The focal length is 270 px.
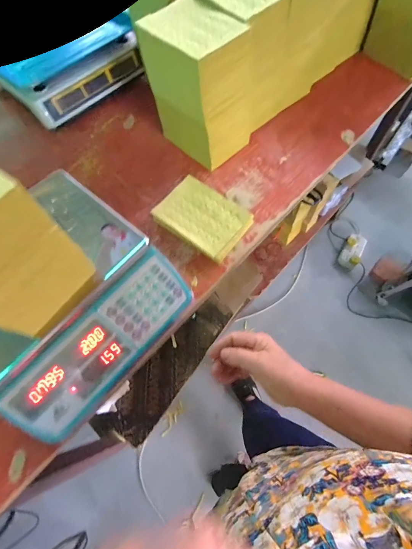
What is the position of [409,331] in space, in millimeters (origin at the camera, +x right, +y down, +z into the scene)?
(944, 265, 1244)

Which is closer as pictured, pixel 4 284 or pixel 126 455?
pixel 4 284

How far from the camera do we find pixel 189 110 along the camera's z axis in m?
0.52

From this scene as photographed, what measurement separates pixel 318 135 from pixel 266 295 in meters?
0.89

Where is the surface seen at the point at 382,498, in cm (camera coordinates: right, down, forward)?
(11.7, 14.9, 17.8)

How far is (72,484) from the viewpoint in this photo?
3.368 ft

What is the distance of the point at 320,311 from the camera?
1.38m

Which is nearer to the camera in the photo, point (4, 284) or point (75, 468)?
point (4, 284)

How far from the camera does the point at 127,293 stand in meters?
0.42

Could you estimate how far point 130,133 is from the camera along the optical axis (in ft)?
2.15

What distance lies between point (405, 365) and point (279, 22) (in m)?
1.39

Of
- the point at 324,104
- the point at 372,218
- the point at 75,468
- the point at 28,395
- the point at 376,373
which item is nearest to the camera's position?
the point at 28,395

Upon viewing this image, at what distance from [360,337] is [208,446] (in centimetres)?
86.4

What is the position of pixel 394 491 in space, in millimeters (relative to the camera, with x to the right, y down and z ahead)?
(127, 146, 180)

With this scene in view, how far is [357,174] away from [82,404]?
1.11 m

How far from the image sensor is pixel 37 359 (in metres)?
0.38

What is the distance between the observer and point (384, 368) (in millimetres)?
1259

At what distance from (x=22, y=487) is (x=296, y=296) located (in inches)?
49.60

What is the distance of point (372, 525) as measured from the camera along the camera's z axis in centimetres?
16.9

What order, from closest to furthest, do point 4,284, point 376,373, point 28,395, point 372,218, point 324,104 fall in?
point 4,284 < point 28,395 < point 324,104 < point 376,373 < point 372,218

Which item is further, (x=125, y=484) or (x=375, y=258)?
(x=375, y=258)

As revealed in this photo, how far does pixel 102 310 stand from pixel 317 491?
1.080 ft

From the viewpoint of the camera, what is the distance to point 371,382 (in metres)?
1.26
